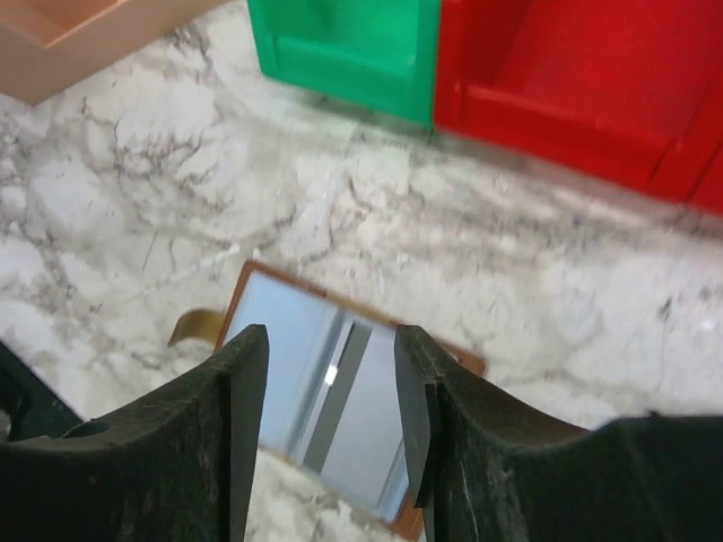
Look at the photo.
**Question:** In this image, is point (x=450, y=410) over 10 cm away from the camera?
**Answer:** no

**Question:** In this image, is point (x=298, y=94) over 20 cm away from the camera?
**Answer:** yes

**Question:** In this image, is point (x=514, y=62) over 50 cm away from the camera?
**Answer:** no

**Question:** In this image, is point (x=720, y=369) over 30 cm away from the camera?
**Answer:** no

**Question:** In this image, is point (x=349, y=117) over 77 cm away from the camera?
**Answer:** no

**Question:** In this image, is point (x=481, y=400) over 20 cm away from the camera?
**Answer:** no

